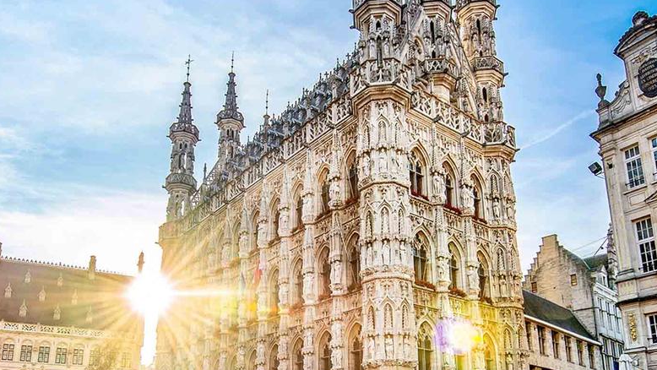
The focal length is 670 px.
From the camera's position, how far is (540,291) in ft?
185

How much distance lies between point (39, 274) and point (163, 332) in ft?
88.3

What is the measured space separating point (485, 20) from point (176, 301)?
1223 inches

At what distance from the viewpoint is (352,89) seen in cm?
3475

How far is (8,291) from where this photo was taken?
2687 inches

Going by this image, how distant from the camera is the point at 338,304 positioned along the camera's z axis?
32761 mm

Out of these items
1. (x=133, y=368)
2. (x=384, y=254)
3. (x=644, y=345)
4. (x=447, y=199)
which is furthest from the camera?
(x=133, y=368)

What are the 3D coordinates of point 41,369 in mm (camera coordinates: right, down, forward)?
(-28359, 18230, 66518)

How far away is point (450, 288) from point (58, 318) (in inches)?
1958

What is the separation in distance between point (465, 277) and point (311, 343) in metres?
8.61

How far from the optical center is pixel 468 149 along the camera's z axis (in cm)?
3796

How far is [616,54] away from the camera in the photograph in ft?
94.2

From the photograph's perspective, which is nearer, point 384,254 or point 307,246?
point 384,254

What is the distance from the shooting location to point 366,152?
107 ft

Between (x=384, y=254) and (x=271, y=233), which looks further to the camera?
(x=271, y=233)

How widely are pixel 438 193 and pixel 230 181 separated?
18.4 m

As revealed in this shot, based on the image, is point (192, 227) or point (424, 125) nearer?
point (424, 125)

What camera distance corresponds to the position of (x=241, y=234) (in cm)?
4361

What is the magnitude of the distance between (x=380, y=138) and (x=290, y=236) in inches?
364

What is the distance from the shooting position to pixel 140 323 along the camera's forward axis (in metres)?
75.8

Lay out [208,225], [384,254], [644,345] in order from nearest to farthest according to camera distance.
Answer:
[644,345], [384,254], [208,225]

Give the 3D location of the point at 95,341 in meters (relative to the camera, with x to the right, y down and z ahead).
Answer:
(-24.32, 16.29, 70.02)

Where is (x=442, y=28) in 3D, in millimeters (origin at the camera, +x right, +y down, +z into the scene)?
(6793, -9307, 39634)
